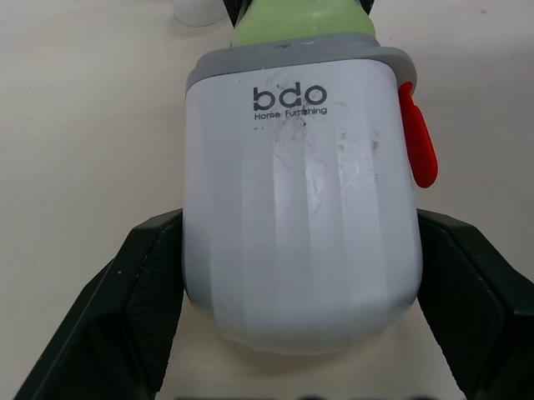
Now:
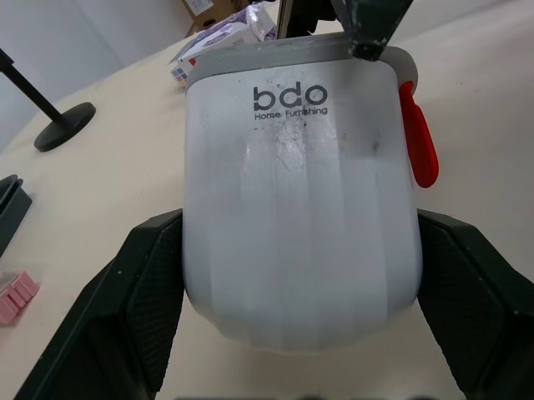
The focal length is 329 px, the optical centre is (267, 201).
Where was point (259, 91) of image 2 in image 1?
moved
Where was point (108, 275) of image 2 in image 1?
on the gripper
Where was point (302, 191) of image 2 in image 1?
moved
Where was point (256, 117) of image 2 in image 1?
moved
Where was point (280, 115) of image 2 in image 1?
moved
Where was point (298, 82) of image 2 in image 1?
moved
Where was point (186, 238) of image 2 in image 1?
on the gripper
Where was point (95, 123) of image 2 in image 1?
out of view
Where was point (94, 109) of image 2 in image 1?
out of view
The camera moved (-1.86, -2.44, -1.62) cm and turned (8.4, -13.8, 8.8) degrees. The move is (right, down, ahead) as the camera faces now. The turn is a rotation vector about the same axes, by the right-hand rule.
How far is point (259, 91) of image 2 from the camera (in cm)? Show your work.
In image 1: it moved, so can't triangulate
Depth ~ 8.3 cm
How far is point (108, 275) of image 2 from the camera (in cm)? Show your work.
In image 1: it moves with the camera, so can't triangulate
Depth ~ 6.3 cm
